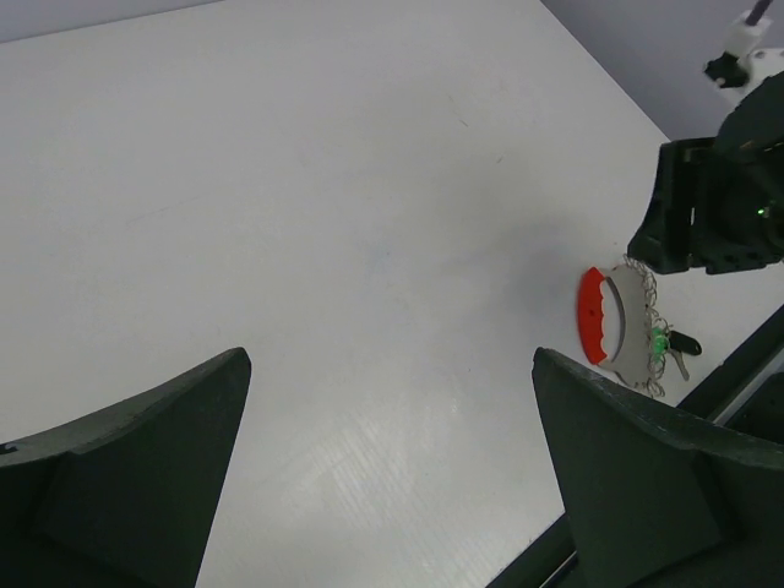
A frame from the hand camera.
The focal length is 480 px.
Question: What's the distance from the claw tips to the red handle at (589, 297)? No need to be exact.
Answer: 18 inches.

